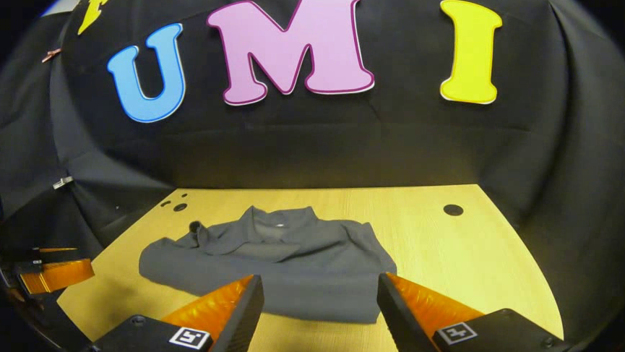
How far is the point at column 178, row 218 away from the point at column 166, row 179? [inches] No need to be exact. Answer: 10 inches
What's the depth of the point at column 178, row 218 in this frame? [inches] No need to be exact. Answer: 26 inches
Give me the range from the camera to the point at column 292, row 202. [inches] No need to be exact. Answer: 27 inches
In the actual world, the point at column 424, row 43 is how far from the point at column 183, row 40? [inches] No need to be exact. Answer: 23 inches
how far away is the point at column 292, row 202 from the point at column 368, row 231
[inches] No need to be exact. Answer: 11 inches
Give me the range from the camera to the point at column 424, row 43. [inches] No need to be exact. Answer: 15 inches
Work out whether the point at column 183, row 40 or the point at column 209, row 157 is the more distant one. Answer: the point at column 209, row 157
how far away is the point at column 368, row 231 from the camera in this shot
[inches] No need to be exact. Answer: 19 inches
